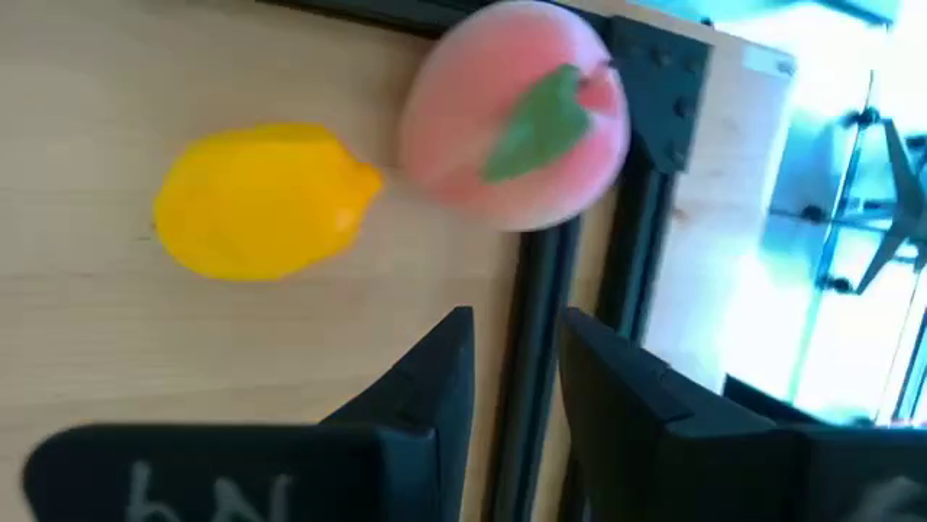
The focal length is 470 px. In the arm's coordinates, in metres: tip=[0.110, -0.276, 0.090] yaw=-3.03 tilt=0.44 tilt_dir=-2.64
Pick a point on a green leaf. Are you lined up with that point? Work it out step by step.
Green leaf: pixel (552, 122)
Going straight down, the gripper lands at: (393, 259)
Gap right in the picture ~ 0.025 m
Gap up in the picture ~ 0.052 m
Picture right, in the arm's axes = (cos(yaw), sin(yaw)) = (cos(-3.03), sin(-3.03)) = (-0.994, -0.111)
Picture up, in the arm's axes = (-sin(yaw), cos(yaw)) = (0.111, -0.994)
Move = gap right * picture right + gap up * picture up = 0.025 * (-0.994, -0.111) + 0.052 * (0.111, -0.994) = (-0.019, -0.054) m
Target = tip + move = (0.110, -0.276) + (-0.019, -0.054) = (0.091, -0.330) m
Distance to move = sqrt((-0.019)**2 + (-0.054)**2) = 0.057 m
Lined up (within 0.02 m)? 0.057 >= 0.02, so no
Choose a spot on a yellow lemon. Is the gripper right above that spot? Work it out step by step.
Yellow lemon: pixel (265, 196)
Going straight down, the gripper lands at: (393, 259)
Gap right in the picture ~ -0.049 m
Gap up in the picture ~ 0.031 m
Picture right, in the arm's axes = (cos(yaw), sin(yaw)) = (cos(-3.03), sin(-3.03)) = (-0.994, -0.111)
Picture up, in the arm's axes = (-sin(yaw), cos(yaw)) = (0.111, -0.994)
Move = gap right * picture right + gap up * picture up = -0.049 * (-0.994, -0.111) + 0.031 * (0.111, -0.994) = (0.052, -0.025) m
Target = tip + move = (0.110, -0.276) + (0.052, -0.025) = (0.162, -0.301) m
Distance to move = sqrt(0.052**2 + (-0.025)**2) = 0.058 m
Lined up (within 0.02 m)? 0.058 >= 0.02, so no
